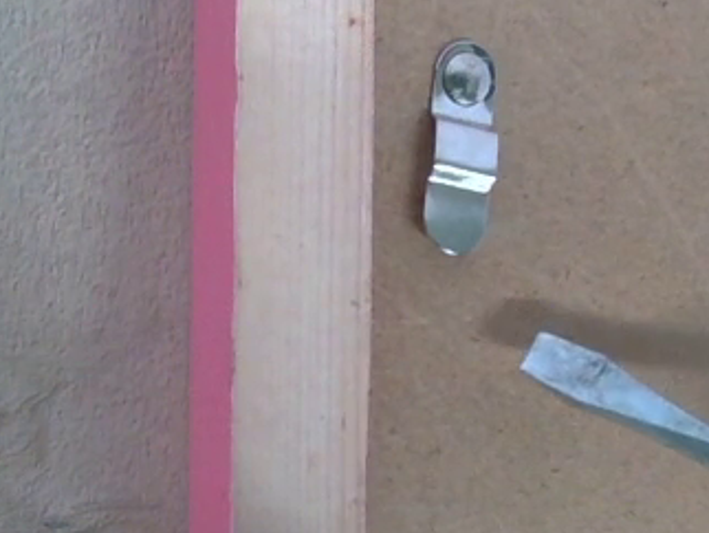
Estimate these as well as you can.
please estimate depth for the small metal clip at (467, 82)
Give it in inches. Roughly 4.0 inches from the viewpoint.
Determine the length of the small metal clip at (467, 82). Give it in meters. Roughly 0.025 meters at its longest.
